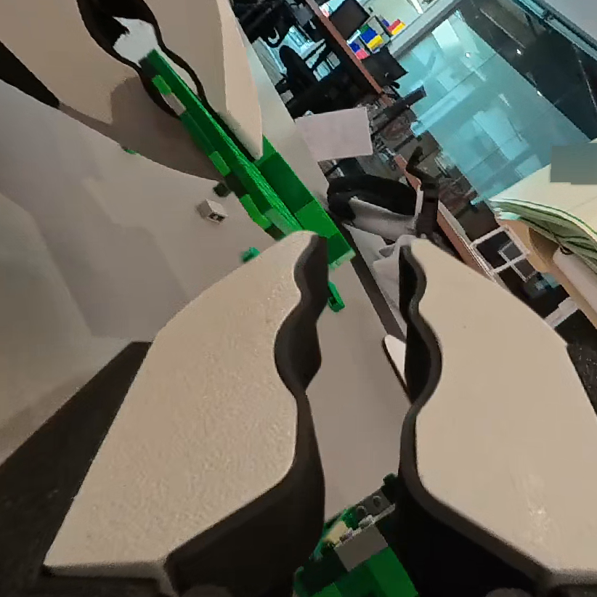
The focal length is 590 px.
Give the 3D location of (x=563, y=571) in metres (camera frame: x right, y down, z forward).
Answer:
(0.029, 0.029, 0.060)

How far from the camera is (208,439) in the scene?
7.9 centimetres

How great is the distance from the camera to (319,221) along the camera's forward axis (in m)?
0.207

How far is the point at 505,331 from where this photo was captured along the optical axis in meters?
0.093

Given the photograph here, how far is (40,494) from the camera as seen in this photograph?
7.4 cm

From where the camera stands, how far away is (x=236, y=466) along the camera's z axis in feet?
0.247

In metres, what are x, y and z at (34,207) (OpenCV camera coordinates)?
(-0.097, -0.034, 0.234)

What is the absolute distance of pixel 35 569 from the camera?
0.217 feet

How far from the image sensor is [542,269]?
0.554 meters

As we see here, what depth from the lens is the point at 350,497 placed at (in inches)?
11.02

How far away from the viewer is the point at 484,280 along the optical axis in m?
0.106
